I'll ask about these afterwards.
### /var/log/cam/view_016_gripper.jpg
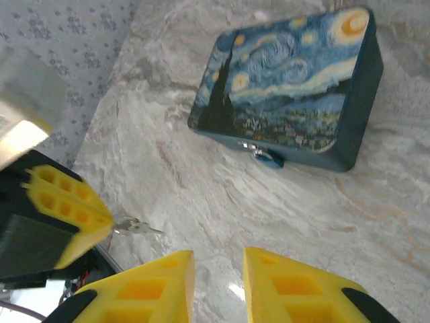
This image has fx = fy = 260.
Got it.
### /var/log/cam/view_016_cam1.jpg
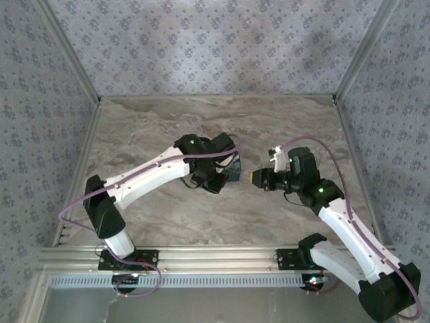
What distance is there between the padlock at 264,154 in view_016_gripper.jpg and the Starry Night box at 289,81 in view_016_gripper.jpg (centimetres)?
8.0 centimetres.
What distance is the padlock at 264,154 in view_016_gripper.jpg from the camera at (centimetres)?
28.0 centimetres.
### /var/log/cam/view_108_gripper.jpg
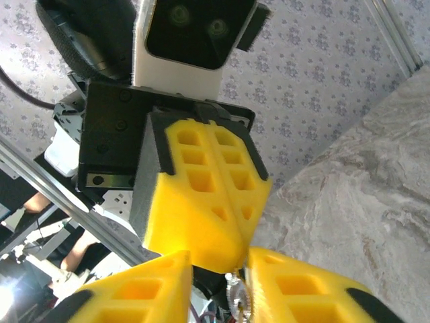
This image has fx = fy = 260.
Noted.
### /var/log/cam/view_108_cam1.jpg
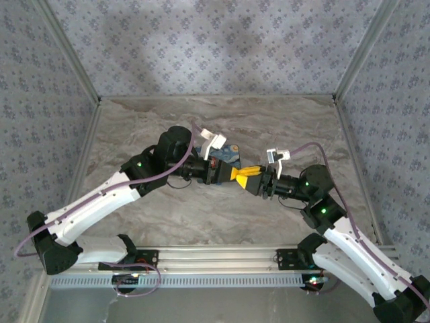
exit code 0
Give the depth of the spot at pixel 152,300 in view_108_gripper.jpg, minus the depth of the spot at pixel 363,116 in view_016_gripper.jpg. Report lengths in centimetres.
-18.1 centimetres.
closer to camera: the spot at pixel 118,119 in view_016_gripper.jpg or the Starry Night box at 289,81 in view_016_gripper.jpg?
The Starry Night box at 289,81 in view_016_gripper.jpg.
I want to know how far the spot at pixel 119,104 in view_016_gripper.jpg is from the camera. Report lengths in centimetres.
60.0 centimetres.
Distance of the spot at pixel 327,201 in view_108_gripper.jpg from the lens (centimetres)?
57.5 centimetres.
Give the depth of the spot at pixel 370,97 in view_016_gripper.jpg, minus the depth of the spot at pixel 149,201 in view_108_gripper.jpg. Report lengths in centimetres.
14.8 centimetres.
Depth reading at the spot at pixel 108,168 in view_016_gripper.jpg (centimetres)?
55.1 centimetres.
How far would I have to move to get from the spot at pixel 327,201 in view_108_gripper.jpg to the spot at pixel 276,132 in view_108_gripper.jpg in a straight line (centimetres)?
27.4 centimetres.
